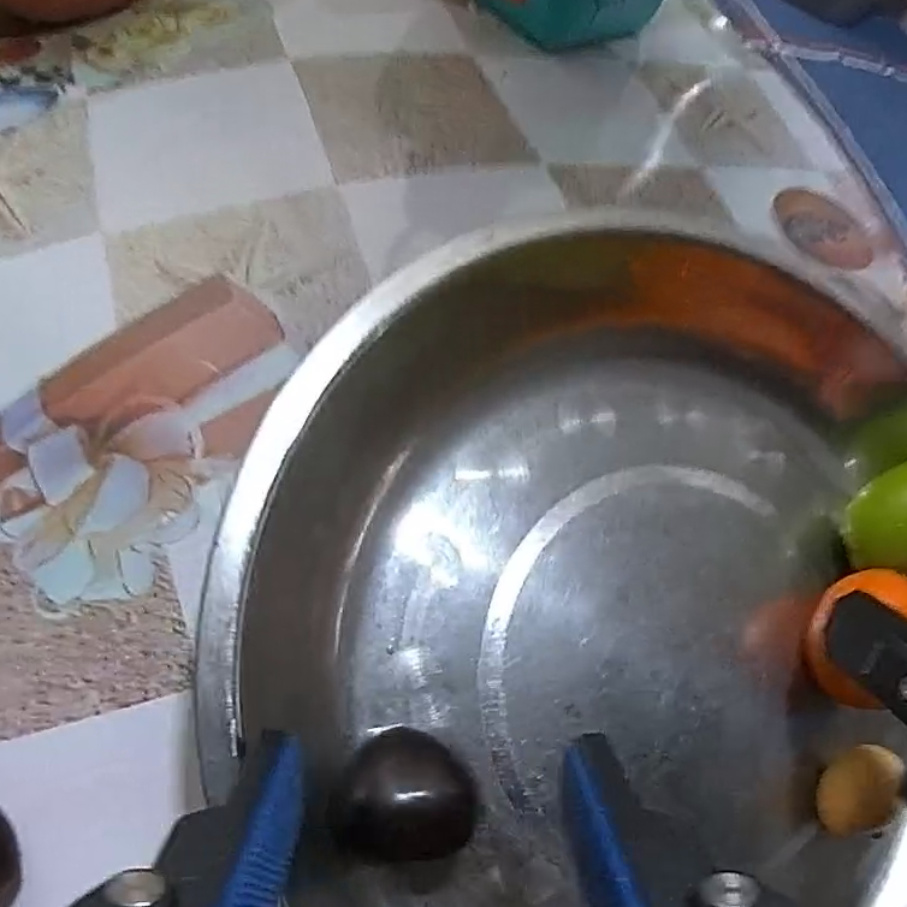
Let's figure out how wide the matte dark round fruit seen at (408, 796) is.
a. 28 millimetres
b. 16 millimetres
a.
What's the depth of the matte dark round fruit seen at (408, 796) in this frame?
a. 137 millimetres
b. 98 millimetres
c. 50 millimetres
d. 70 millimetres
a.
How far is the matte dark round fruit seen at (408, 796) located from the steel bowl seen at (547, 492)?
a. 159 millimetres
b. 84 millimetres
b.
